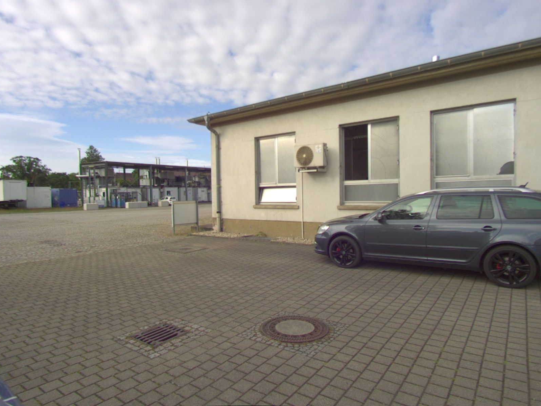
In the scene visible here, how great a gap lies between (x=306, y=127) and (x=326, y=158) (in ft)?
4.29

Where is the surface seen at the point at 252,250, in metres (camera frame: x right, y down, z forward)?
(-0.50, 1.23, 8.96)

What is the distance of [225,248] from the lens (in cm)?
929

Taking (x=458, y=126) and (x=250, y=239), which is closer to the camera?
(x=458, y=126)

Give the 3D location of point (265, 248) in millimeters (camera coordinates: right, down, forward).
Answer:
(-153, 1208, 9271)

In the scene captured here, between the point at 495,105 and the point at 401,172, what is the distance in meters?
2.35

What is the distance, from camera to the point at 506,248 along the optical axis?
522cm

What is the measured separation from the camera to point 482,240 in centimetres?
534

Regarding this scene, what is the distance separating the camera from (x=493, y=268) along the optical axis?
537 centimetres

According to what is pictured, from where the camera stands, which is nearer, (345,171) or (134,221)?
(345,171)

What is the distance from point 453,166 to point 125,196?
171 ft

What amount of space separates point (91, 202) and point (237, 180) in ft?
161

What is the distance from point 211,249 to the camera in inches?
361

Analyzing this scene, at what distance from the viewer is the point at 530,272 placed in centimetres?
501

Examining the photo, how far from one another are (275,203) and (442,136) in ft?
16.8

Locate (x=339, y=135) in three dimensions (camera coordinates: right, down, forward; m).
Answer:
(1.94, -1.85, 9.66)

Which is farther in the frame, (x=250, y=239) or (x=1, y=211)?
(x=1, y=211)

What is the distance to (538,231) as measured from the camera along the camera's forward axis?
502cm

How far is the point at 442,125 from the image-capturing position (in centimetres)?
830

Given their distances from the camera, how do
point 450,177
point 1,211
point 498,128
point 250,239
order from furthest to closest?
point 1,211 > point 250,239 > point 450,177 > point 498,128

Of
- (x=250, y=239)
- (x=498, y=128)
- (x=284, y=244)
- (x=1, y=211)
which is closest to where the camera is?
(x=498, y=128)

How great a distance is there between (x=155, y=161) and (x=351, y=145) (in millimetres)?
62396

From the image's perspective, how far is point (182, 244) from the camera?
10302 mm
